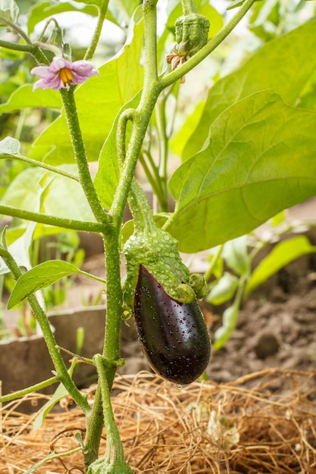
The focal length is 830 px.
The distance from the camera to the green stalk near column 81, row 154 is 53.9cm.
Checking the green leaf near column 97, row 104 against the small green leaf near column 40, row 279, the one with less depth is the small green leaf.
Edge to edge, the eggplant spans 4.6cm.
